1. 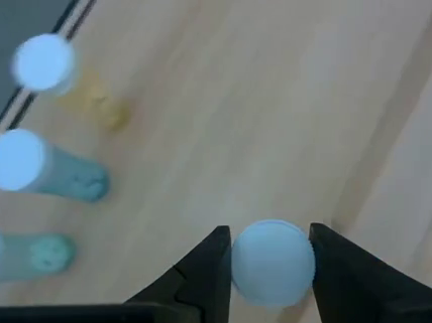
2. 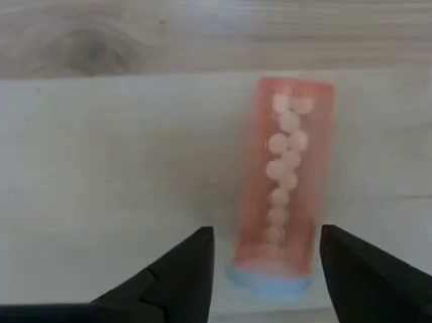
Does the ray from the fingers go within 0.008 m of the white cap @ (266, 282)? no
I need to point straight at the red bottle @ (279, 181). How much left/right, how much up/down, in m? 0.004 m to the right, then 0.019 m up
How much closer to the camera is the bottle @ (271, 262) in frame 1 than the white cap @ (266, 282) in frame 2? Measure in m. 0.025 m
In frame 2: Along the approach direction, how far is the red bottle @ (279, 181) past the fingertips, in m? about 0.007 m
